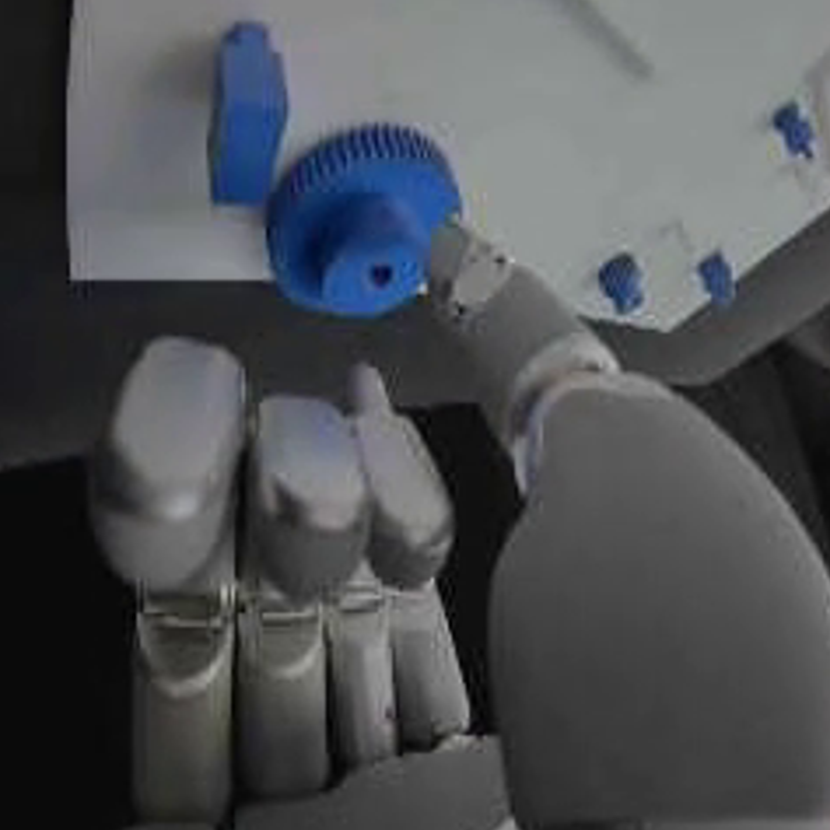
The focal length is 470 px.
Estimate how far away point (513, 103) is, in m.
0.120
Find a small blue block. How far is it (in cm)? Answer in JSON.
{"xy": [246, 110], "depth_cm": 6.7}
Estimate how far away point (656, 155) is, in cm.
16.0
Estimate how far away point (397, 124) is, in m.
0.113
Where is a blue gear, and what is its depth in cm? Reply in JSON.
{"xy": [362, 218], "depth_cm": 11.6}
